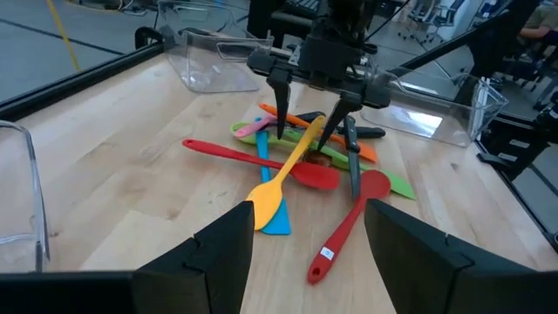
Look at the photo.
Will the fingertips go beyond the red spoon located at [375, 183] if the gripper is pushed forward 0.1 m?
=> No
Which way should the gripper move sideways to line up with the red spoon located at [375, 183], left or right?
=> Right
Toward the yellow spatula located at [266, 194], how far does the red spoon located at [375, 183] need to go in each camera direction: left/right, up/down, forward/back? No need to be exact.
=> Left: 0.14 m; down: 0.01 m; back: 0.05 m
